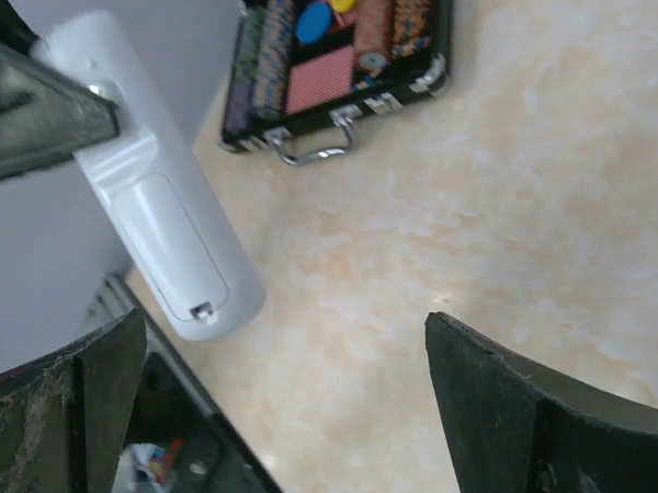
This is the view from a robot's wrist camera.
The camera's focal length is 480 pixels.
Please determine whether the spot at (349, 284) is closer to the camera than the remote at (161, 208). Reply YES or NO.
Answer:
NO
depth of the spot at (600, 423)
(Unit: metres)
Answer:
About 0.071m
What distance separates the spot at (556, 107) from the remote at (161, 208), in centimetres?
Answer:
About 33.1cm
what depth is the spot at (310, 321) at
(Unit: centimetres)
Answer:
About 48.1cm
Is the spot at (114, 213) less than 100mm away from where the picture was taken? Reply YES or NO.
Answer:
NO
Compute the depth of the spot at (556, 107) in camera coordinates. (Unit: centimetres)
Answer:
About 38.6cm
